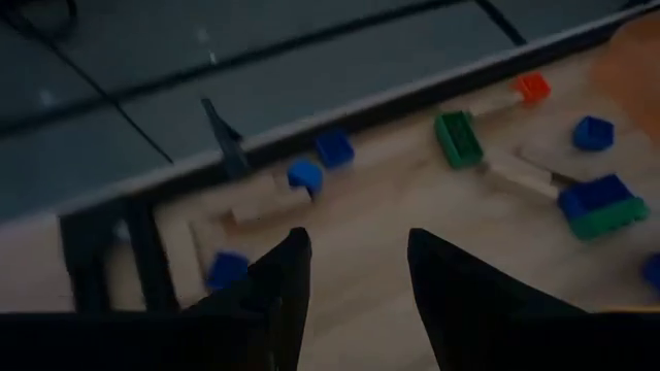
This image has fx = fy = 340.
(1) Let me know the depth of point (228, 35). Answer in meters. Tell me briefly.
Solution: Measured from the camera, point (228, 35) is 1.59 meters away.
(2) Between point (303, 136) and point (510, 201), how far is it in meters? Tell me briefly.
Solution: Measured in 3D, the distance from point (510, 201) to point (303, 136) is 0.24 meters.
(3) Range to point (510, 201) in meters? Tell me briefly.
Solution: From where the picture was taken, point (510, 201) is about 0.37 meters away.
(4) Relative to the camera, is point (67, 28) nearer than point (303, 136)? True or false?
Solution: false
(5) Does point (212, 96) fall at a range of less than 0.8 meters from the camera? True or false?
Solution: false
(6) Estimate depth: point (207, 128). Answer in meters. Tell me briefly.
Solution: The range from the camera to point (207, 128) is 1.36 meters.
